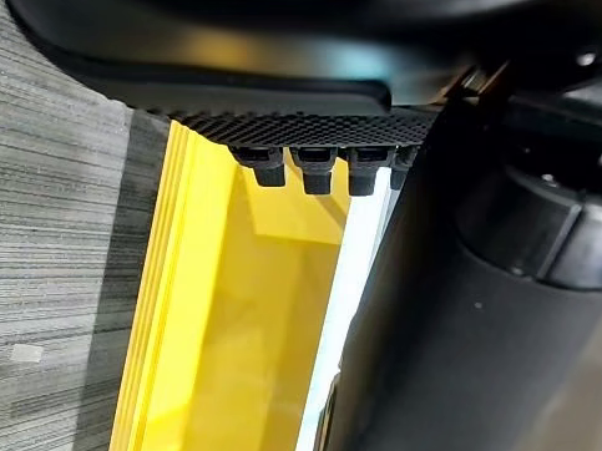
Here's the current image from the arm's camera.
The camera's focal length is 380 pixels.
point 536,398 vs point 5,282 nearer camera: Point 536,398
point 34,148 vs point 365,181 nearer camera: Point 365,181
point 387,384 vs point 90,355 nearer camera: Point 387,384
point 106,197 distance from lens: 0.67 m
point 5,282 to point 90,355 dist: 0.19 m
